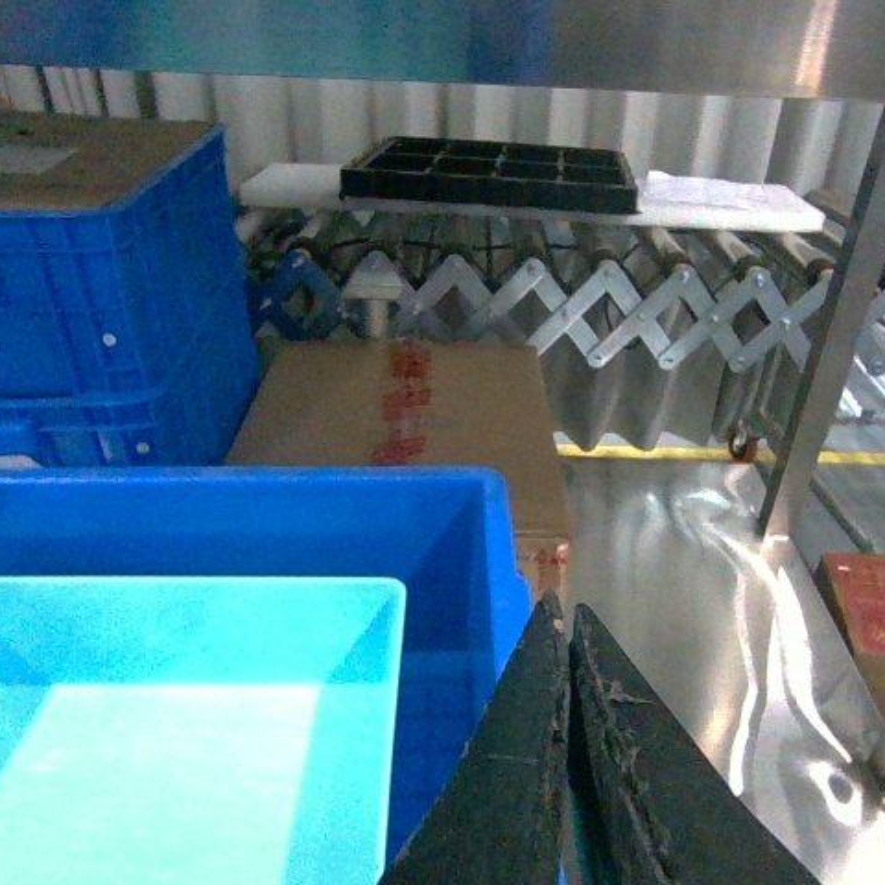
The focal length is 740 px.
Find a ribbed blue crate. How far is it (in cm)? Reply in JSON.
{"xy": [26, 303], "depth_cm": 59.2}
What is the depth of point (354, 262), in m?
1.08
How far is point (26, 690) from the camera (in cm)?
53.9
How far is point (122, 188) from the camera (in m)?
0.64
